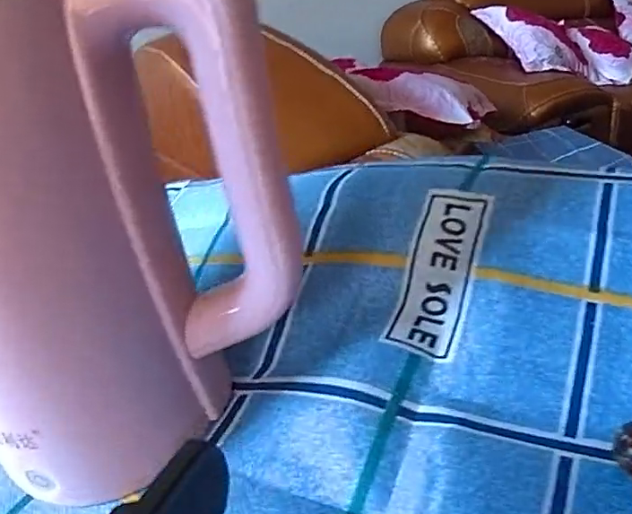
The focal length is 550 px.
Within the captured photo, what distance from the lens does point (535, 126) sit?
5.441ft

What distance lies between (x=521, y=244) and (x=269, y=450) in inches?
6.22

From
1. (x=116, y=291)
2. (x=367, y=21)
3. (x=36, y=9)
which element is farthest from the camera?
(x=367, y=21)

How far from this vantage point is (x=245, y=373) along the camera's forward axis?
0.279 metres

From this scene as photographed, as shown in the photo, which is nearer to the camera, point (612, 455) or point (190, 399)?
point (612, 455)

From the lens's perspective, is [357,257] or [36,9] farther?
[357,257]

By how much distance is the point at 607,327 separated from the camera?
0.751 ft

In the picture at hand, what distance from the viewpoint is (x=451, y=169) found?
0.311m

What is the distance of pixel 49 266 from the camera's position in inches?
7.08

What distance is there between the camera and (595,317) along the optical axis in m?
0.233

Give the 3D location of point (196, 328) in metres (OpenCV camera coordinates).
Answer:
(-0.052, 0.030, 0.231)

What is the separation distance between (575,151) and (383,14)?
4.600 feet

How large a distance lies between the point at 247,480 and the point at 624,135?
81.64 inches

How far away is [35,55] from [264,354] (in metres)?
0.186

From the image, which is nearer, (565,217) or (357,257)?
(565,217)

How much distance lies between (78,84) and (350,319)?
0.172 m

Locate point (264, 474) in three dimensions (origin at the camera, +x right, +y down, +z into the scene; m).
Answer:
(-0.025, 0.090, 0.219)

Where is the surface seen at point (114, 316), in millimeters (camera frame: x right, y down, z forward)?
(-79, 21, 203)

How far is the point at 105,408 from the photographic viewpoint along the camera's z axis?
20.9 cm

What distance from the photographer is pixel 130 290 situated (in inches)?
8.12

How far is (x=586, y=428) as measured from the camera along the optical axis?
205 mm

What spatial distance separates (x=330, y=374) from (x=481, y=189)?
5.12 inches

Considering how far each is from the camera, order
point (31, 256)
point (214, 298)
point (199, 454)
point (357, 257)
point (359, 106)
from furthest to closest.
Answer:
point (359, 106) → point (357, 257) → point (214, 298) → point (31, 256) → point (199, 454)
